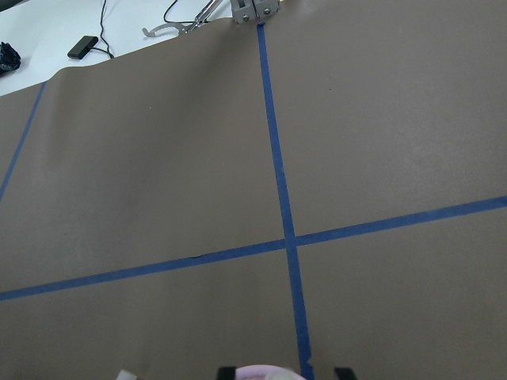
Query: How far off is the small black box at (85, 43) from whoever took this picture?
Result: 88.3 cm
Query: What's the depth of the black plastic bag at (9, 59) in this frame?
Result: 93.2 cm
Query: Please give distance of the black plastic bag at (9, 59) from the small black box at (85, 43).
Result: 22.5 cm
